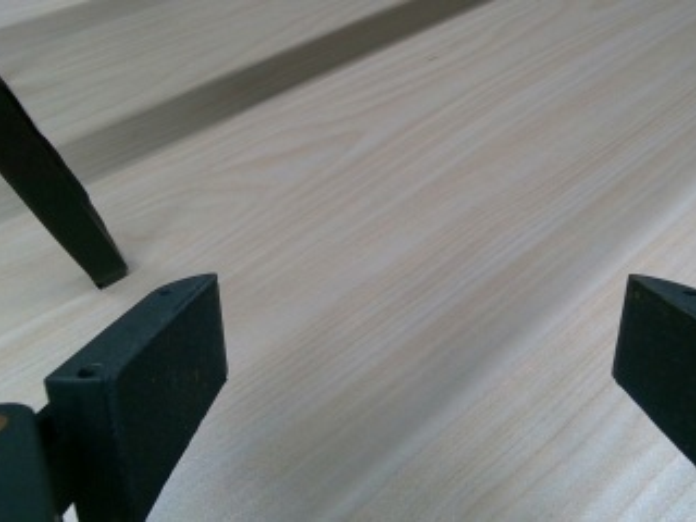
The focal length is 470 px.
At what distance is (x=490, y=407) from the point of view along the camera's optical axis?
19.6 centimetres

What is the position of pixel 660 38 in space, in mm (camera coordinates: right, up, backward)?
(273, 195, -393)

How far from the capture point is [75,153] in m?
0.342

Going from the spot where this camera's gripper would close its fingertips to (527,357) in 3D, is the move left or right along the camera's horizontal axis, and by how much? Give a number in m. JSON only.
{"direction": "right", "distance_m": 0.065}

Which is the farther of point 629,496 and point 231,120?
point 231,120

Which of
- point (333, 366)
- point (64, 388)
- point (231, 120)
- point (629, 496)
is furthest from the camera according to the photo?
point (231, 120)

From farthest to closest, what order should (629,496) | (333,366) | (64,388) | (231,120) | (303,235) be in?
(231,120), (303,235), (333,366), (629,496), (64,388)

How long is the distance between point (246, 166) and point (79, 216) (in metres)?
0.123

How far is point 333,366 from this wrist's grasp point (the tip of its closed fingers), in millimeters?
113

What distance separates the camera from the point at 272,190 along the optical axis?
298 millimetres

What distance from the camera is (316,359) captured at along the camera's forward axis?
21.8 cm

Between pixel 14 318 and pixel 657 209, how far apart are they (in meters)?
0.353

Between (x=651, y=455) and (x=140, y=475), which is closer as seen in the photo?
(x=140, y=475)

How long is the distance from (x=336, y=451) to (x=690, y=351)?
146mm

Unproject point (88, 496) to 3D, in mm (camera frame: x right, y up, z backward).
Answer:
(-36, -33, -68)

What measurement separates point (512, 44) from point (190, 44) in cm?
28.8

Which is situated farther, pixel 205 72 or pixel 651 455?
pixel 205 72

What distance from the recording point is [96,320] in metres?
0.241

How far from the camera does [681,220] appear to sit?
25.6 cm

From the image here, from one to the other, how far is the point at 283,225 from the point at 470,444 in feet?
0.515

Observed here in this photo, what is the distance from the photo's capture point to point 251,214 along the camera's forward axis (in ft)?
0.939

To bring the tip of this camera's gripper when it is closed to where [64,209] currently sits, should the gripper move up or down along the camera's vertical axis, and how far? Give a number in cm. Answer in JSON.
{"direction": "up", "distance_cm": 2.9}

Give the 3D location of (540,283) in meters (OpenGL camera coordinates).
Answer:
(0.098, -0.012, -0.235)

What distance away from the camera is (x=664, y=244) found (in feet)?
0.807

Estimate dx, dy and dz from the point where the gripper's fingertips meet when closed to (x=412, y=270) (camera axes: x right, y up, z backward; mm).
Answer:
(17, 2, -135)

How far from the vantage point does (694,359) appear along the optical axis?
0.073 meters

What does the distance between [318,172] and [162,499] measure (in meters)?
0.199
